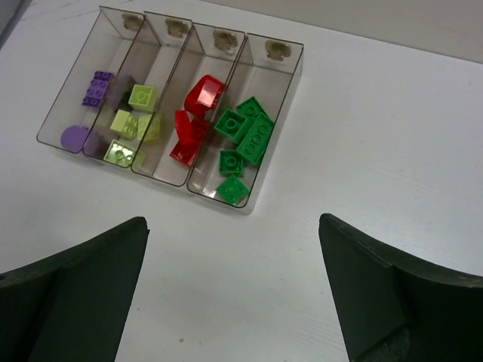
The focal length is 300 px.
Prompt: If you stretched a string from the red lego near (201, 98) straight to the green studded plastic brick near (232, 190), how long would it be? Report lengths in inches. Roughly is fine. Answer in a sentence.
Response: That's roughly 5 in.

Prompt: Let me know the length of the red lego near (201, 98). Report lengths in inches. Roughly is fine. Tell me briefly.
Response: 2 in, roughly.

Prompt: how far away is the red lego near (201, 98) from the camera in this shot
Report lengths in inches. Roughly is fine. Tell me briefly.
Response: Roughly 16 in from the viewpoint.

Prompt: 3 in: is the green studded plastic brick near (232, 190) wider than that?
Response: no

